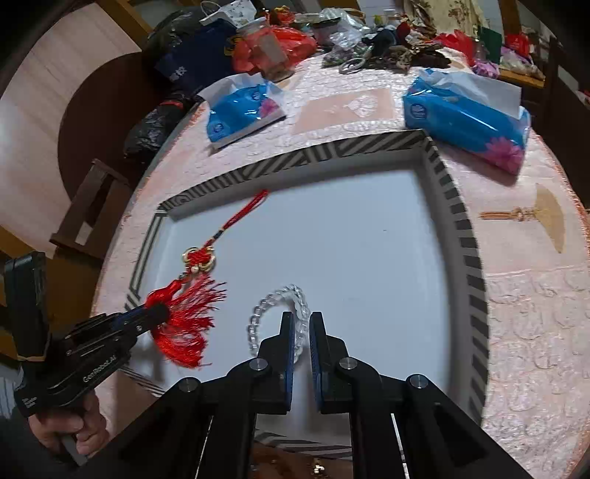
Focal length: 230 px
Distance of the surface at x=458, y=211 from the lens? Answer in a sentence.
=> It's 11.6 cm away.
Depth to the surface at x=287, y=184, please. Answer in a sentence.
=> The surface at x=287, y=184 sits about 22.3 cm away.
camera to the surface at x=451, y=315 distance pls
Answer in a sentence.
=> It's about 11.9 cm away.
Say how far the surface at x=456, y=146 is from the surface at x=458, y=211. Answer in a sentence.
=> It's about 11.3 cm.
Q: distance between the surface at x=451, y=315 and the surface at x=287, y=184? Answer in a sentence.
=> I get 18.9 cm.
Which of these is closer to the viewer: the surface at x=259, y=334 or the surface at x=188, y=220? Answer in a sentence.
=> The surface at x=259, y=334 is closer to the camera.
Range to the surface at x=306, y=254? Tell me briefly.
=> 18.2 cm.
